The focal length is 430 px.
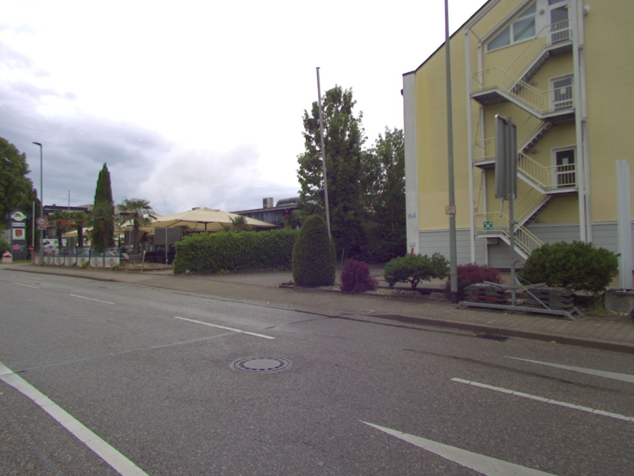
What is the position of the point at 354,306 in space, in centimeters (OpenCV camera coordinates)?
(95, 169, 1102)

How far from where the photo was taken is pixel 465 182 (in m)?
22.6

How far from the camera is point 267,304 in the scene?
11826mm

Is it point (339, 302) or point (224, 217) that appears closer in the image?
point (339, 302)

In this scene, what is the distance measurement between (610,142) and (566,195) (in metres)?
2.92

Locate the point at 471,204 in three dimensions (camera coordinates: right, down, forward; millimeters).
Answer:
(7230, -1553, 20460)

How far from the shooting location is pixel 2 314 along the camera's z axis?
943cm

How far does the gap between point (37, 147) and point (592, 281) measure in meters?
33.5

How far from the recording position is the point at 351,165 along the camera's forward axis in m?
26.6

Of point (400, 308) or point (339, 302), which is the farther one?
point (339, 302)

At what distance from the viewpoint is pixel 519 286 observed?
934cm

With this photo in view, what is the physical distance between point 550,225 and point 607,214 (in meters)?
2.18

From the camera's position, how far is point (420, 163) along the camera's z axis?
2415 centimetres

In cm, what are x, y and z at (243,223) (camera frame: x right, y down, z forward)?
(-472, -89, 2733)

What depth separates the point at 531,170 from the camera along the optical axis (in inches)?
813

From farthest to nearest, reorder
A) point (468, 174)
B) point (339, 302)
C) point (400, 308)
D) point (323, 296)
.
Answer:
point (468, 174) → point (323, 296) → point (339, 302) → point (400, 308)

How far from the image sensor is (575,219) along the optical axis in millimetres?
19622

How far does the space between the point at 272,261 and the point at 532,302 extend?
51.7 feet

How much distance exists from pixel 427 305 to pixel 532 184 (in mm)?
11146

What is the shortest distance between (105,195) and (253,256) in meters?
13.0

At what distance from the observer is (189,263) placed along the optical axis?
19.1 meters

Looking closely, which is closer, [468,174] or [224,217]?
[468,174]

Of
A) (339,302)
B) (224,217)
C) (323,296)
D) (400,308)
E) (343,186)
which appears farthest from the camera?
(224,217)
